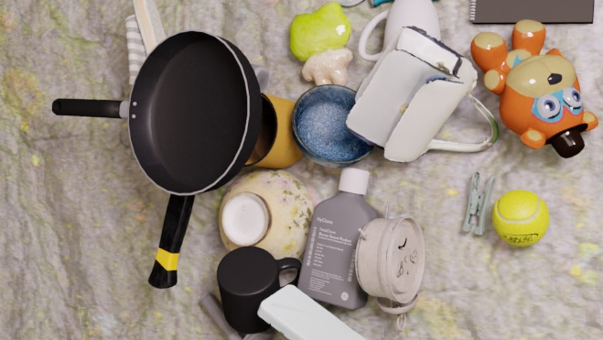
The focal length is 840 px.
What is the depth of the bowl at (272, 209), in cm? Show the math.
Opposite edges: (218, 212), (313, 212)
Physical span ≈ 12.7 cm
Span in the image = 313 − 218 = 95 px
Depth = focal length × physical span ÷ span in the image = 840 × 12.7 ÷ 95 = 112.3 cm
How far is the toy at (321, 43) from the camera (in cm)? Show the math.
Opposite edges: (328, 2), (328, 84)
Physical span ≈ 11.0 cm
Span in the image = 84 − 2 = 82 px
Depth = focal length × physical span ÷ span in the image = 840 × 11.0 ÷ 82 = 112.7 cm
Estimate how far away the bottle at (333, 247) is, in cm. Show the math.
Opposite edges: (360, 168), (328, 305)
Physical span ≈ 18.1 cm
Span in the image = √((360 − 328)² + (305 − 168)²) = 141 px
Depth = focal length × physical span ÷ span in the image = 840 × 18.1 ÷ 141 = 107.8 cm
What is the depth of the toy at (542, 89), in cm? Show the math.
Opposite edges: (514, 24), (577, 153)
Physical span ≈ 16.7 cm
Span in the image = √((577 − 514)² + (153 − 24)²) = 144 px
Depth = focal length × physical span ÷ span in the image = 840 × 16.7 ÷ 144 = 97.4 cm
